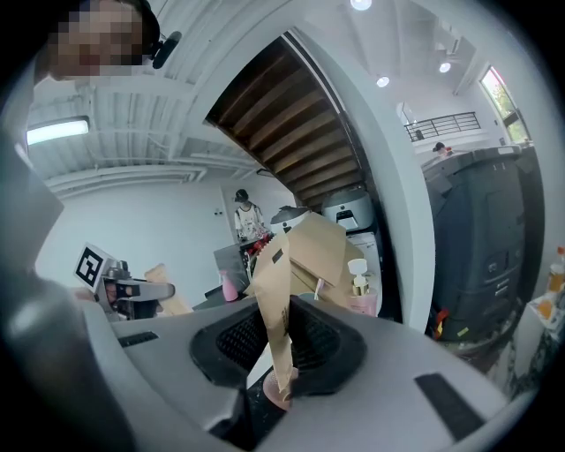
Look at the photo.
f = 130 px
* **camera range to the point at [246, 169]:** 108.1 inches.
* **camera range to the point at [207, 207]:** 97.9 inches.
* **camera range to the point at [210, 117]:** 52.2 inches.
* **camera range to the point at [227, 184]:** 113.5 inches.
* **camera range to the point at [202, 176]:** 87.9 inches.
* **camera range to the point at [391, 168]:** 19.0 inches.
